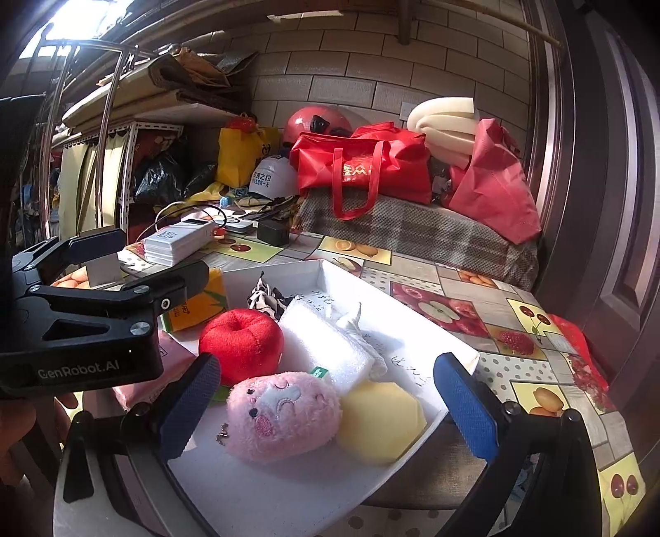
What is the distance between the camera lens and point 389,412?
5.99 inches

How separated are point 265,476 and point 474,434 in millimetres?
122

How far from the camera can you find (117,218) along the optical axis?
755mm

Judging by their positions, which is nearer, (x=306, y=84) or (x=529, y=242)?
(x=529, y=242)

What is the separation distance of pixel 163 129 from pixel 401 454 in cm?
125.0

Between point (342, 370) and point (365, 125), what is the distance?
32.81 inches

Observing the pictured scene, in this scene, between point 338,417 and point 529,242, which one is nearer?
point 338,417

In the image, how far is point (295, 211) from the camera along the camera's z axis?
0.786m

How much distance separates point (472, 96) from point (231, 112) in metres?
0.950

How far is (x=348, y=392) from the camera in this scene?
0.167 m

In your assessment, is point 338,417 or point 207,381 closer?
point 207,381

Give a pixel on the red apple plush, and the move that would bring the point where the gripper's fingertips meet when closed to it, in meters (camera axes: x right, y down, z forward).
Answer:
[241, 345], offset (-0.057, 0.006, 0.029)

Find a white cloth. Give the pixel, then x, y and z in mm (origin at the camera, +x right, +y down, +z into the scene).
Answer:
(326, 347), at (0, 51, 189)

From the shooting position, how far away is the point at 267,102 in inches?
35.57

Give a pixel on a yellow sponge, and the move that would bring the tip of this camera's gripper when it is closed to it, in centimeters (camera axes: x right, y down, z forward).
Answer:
(382, 421), offset (3.5, 5.5, 1.6)

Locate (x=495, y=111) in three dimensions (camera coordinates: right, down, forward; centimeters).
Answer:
(68.3, -68.2, 68.7)

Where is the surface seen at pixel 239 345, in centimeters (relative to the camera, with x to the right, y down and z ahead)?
(-5.7, 4.3, 15.8)

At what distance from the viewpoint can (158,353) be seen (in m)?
0.070

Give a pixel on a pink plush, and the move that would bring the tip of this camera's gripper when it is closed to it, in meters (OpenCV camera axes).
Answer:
(285, 415), offset (-0.023, 0.036, -0.007)

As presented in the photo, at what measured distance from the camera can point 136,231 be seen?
84.9 cm

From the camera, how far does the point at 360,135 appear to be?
0.662 m
